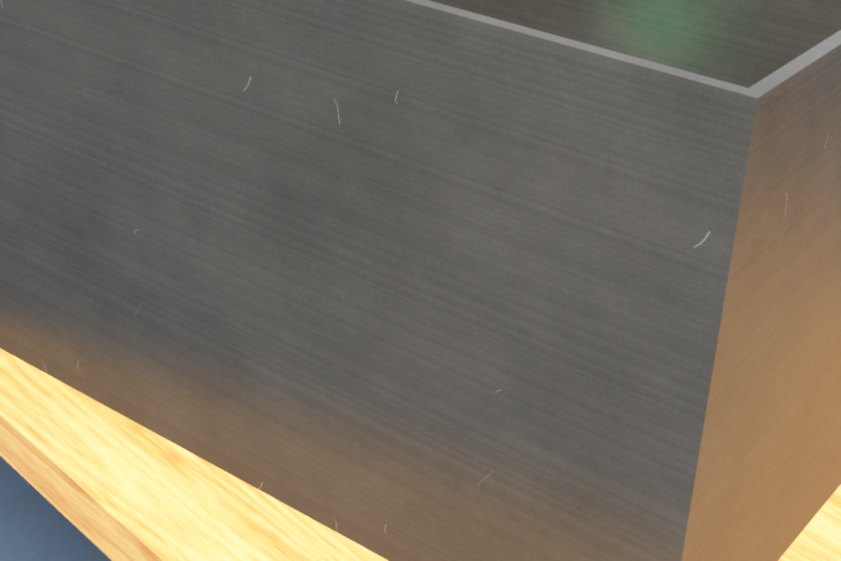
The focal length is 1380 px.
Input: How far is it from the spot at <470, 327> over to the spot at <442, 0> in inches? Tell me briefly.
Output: Looks like 14.7 in.
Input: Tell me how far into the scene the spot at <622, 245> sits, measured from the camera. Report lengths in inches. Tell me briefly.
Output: Roughly 15.8 in.
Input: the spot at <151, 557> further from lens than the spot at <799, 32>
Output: Nope
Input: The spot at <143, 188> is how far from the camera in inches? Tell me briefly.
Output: Approximately 20.9 in.
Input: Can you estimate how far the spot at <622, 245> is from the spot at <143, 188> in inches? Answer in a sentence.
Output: My estimate is 8.3 in.
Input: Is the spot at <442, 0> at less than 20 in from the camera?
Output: Nope
